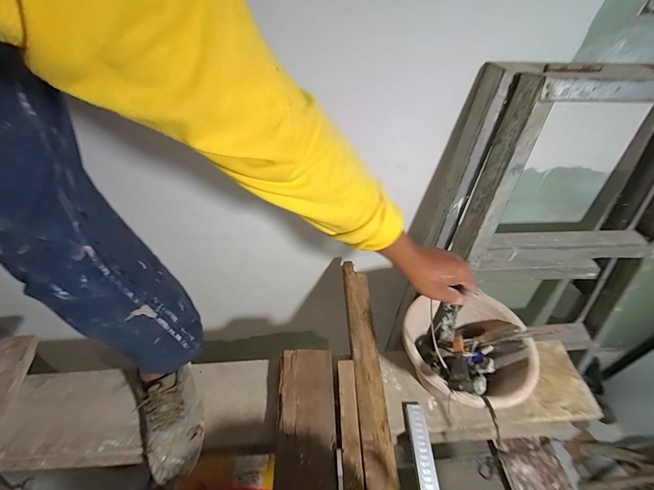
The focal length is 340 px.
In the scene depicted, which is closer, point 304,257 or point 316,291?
point 304,257

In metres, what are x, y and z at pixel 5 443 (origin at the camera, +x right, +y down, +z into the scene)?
(-0.655, 0.405, 0.687)

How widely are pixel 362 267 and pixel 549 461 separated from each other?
0.636 meters

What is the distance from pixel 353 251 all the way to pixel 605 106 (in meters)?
0.701

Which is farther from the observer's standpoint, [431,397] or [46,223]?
[431,397]

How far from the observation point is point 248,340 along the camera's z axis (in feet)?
4.482

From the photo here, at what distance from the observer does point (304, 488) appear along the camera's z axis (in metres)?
0.614

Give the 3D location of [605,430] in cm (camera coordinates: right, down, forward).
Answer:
(146.9, 98.0, 177.5)

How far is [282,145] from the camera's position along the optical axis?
0.254 metres

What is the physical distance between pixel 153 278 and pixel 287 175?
376mm

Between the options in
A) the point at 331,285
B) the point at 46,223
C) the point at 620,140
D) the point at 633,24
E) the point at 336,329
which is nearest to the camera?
the point at 46,223

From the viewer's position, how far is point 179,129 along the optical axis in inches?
8.52

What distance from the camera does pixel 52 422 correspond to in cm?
71.2

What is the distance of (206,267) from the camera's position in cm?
121.4

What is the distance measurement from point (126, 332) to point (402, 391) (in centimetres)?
57.6

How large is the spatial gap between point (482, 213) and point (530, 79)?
0.253 metres

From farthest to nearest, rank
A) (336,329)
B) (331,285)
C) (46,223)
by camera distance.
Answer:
(331,285), (336,329), (46,223)

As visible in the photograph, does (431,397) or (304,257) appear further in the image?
(304,257)

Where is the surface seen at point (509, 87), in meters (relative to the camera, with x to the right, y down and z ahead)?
(0.342, -0.295, 0.631)

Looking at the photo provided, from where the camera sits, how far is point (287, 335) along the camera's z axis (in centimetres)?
136.1

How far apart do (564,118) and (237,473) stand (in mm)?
1806

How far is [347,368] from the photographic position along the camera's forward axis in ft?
2.439

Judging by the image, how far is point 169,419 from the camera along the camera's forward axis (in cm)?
66.9
